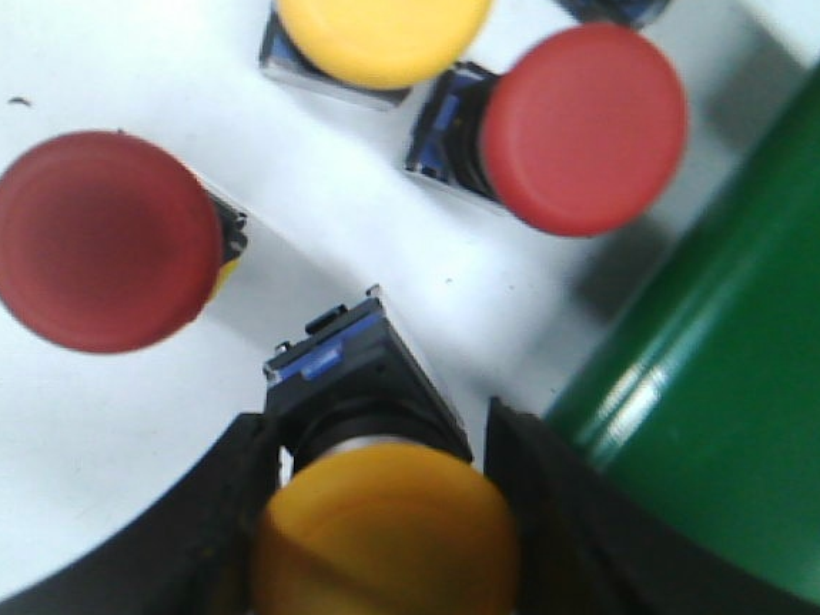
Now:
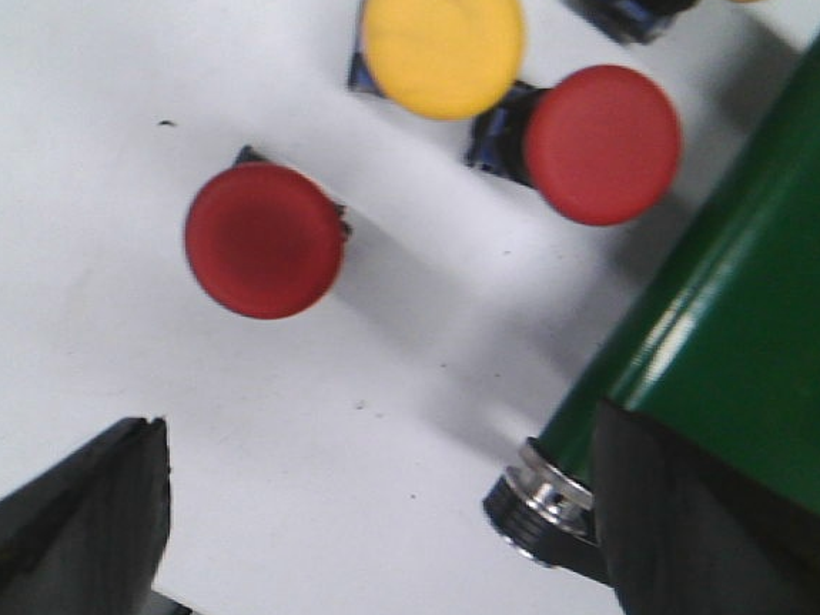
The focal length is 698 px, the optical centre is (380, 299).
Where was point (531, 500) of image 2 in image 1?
hidden
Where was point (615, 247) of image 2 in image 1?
[579, 277]
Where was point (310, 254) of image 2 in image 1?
[169, 265]
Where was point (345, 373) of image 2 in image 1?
hidden
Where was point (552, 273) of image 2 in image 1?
[501, 305]
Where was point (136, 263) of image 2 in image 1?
out of view
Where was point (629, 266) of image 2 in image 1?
[591, 298]
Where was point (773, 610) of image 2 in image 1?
on the gripper
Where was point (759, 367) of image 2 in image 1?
[765, 423]
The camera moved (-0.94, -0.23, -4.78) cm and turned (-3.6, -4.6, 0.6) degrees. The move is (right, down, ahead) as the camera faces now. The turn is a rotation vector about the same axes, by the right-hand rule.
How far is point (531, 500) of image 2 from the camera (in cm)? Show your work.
In image 1: hidden, so can't triangulate
Depth by eye ≈ 19.7 cm
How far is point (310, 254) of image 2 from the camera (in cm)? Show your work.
In image 1: (169, 265)
Lens distortion: small
With the camera's turn undone = (169, 265) rotated by (3.6, 4.6, -0.6) degrees = (227, 224)
Disparity in x = 227 − 310 = -83 px
Pixels from centre = 227 − 380 = -153 px
Depth = (focal length × move right − pixels from centre × move ahead) / disparity = (698 × (-0.94) − (-153) × (-4.78)) / (-83) = (-656.12 − 731.34) / (-83) = -1387.46 / (-83) = 16.7 cm
